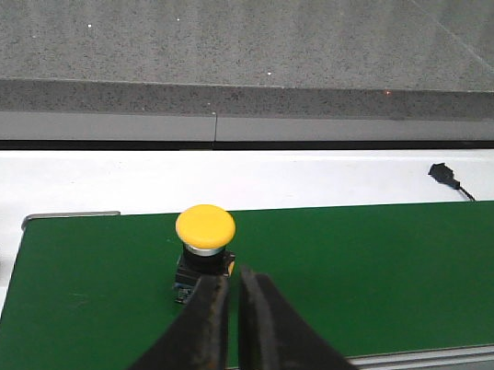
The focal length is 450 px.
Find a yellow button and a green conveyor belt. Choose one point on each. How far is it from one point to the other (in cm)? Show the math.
Yellow button: pixel (205, 225), depth ≈ 29.1 cm
Green conveyor belt: pixel (406, 276), depth ≈ 36.6 cm
Difference in the image plane ≈ 16.4 cm
Depth difference = 36.6 - 29.1 = 7.5 cm
Distance = √(difference in the image plane² + depth difference²) = √(16.4² + 7.5²) = 18.0 cm
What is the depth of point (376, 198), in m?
0.54
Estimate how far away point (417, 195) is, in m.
0.55
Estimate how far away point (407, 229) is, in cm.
40.7
